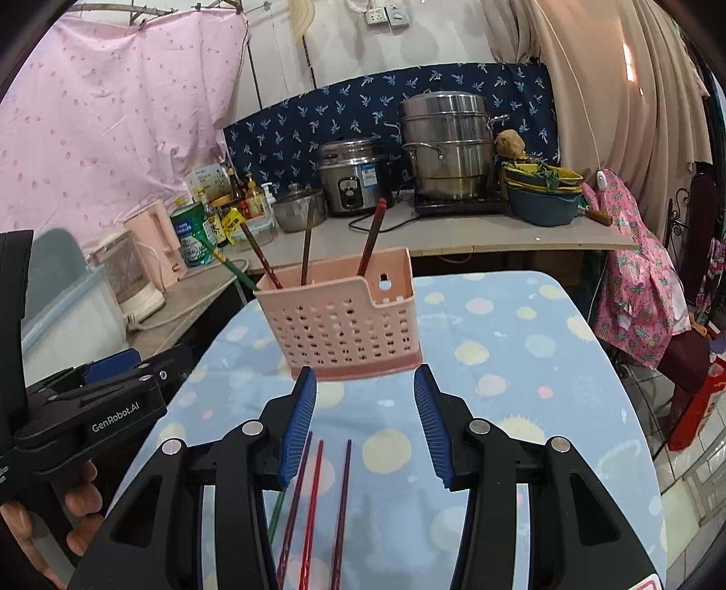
* **the spot at (252, 165) range from camera:** 114 centimetres
* **the spot at (401, 187) range from camera:** 111 centimetres
* **the spot at (504, 218) range from camera:** 70 centimetres
* **the spot at (214, 356) range from camera:** 47 centimetres
* **the spot at (277, 409) range from camera:** 9 centimetres
* **the spot at (290, 370) range from camera:** 41 centimetres
